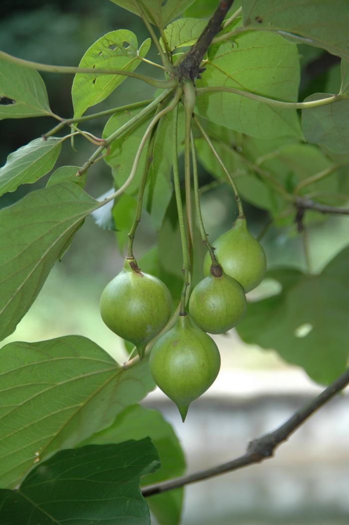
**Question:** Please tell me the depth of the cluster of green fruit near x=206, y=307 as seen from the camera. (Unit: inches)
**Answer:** approximately 18.7 in

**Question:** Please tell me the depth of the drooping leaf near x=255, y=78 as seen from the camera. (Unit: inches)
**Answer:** approximately 22.8 in

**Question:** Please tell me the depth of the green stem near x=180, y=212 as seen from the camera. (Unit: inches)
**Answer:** approximately 19.4 in

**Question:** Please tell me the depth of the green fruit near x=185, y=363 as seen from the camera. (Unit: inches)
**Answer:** approximately 18.3 in

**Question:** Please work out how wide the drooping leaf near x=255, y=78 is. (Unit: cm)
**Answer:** approximately 7.6 cm

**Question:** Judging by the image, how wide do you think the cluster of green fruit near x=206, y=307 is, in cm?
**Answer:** approximately 9.9 cm

